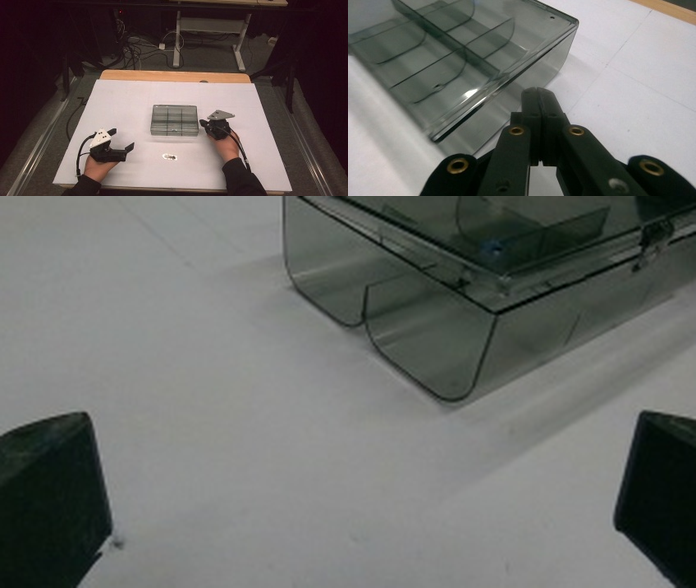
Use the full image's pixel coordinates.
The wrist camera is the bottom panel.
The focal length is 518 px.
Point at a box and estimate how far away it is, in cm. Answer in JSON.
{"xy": [497, 285], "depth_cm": 16.3}
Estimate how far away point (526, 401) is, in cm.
20.7
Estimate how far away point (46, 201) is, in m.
0.30
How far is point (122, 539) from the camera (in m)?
0.15
